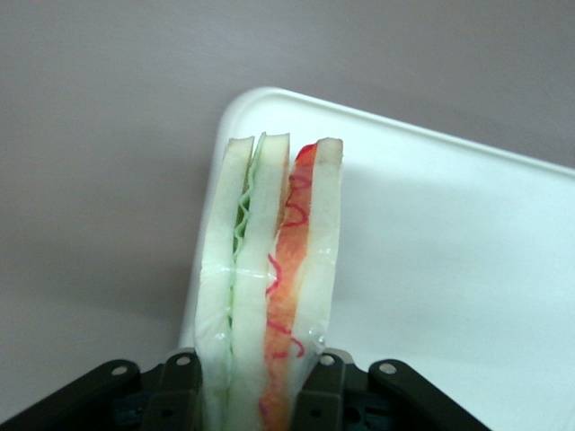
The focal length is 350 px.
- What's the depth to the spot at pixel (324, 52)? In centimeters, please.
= 23.0
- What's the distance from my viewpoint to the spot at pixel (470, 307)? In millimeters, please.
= 286
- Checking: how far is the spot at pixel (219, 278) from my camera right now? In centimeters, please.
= 12.6
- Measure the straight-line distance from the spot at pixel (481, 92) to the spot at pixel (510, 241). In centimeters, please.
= 11.7
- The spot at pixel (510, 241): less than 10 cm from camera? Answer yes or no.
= No
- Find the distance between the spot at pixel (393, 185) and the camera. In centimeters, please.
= 25.3
